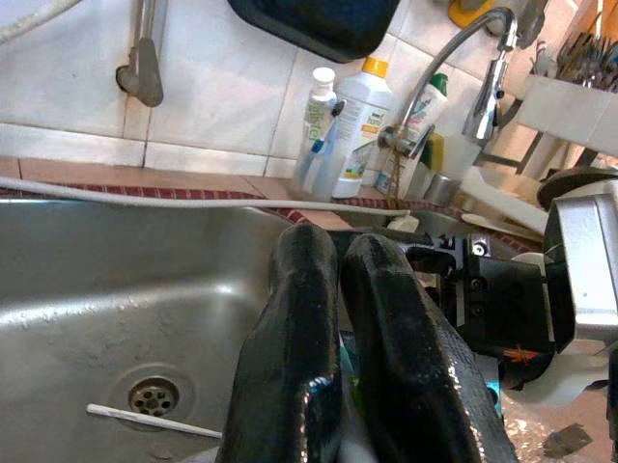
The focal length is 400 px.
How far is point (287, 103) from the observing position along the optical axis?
0.610m

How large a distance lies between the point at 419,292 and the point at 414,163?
72.5cm

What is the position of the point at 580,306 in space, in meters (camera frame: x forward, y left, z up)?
(0.105, -0.074, -0.021)

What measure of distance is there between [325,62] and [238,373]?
2.046 feet

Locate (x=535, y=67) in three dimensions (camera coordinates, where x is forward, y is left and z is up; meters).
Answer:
(0.850, -0.501, 0.358)

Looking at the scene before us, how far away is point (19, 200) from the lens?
1.222 feet

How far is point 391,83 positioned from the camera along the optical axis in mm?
706

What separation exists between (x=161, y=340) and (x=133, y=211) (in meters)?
0.159

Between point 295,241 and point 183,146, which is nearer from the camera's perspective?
point 295,241

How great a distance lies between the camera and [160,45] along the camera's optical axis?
462mm

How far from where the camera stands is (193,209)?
49.0 cm

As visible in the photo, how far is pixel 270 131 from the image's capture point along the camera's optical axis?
2.023 feet

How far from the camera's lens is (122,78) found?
0.444 m

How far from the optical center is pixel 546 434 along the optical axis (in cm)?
27.1

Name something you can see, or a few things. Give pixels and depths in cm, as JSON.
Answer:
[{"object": "thin white stick", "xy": [155, 421], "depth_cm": 38.4}]

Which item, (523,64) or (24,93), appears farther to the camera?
(523,64)

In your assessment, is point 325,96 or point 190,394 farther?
point 325,96

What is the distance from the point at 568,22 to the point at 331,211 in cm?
75.2
